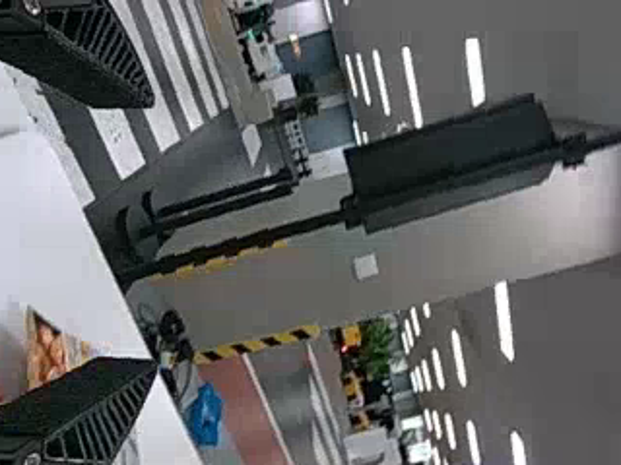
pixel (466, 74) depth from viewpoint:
4.12 metres
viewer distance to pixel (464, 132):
1.48 metres
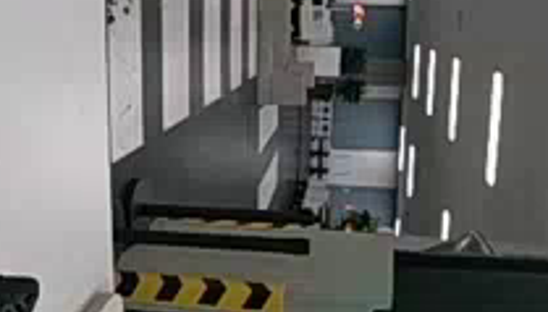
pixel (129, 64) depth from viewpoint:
2.65 metres
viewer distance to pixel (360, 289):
2.50 metres
